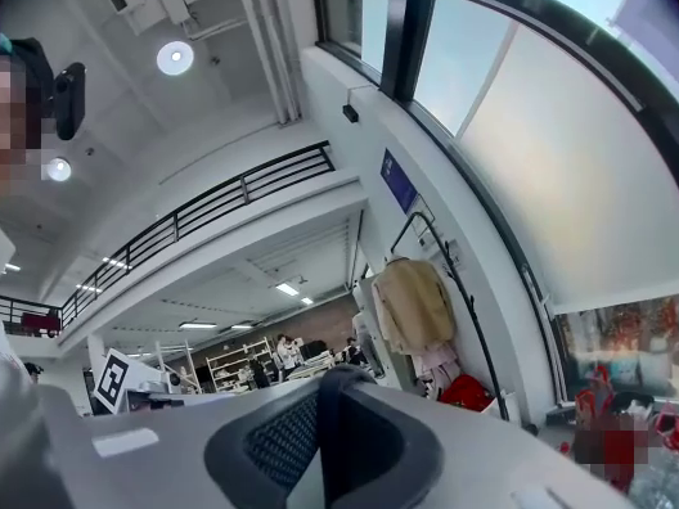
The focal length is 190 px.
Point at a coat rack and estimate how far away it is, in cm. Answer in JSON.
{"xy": [482, 339], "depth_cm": 81.3}
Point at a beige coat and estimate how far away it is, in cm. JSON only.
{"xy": [413, 307], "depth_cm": 145.2}
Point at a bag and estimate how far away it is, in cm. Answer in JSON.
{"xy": [464, 392], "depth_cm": 113.0}
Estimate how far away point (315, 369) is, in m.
4.592
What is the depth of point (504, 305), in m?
0.881
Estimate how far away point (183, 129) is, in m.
2.307
